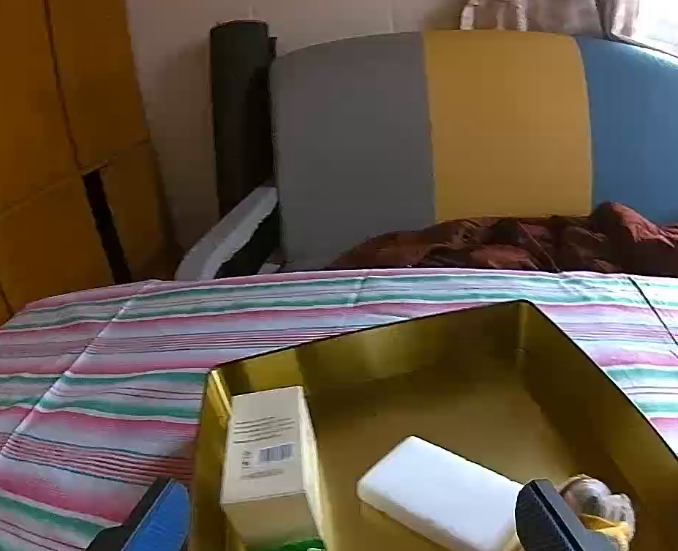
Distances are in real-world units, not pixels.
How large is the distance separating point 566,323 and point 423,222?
2.127ft

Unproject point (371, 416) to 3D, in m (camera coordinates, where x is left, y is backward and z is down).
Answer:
(-0.025, -0.337, 0.110)

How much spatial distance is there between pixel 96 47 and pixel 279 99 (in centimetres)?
61.2

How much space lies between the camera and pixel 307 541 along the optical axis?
8.81 inches

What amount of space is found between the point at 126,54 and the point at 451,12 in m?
0.985

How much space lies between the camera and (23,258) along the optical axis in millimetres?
833

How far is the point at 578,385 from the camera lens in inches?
11.66

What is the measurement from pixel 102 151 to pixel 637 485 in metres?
1.344

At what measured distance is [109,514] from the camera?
0.275m

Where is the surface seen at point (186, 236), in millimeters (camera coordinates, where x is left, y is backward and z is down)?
(534, -1519, -149)

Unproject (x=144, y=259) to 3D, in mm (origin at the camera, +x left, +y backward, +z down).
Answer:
(599, -1303, -67)

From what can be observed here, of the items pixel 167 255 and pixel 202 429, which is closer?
pixel 202 429

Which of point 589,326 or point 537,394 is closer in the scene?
point 537,394

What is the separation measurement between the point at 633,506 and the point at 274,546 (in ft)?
0.764

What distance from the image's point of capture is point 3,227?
0.774 m

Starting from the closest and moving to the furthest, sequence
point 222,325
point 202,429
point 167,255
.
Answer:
1. point 202,429
2. point 222,325
3. point 167,255

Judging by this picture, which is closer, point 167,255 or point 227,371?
point 227,371

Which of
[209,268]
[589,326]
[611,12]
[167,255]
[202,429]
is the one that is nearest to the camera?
[202,429]

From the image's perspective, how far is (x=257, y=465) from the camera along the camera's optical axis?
0.795 ft

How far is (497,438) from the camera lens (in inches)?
11.72

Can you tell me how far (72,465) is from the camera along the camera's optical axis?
0.325m

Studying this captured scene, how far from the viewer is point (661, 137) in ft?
2.826

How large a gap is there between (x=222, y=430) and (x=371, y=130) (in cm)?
85.6
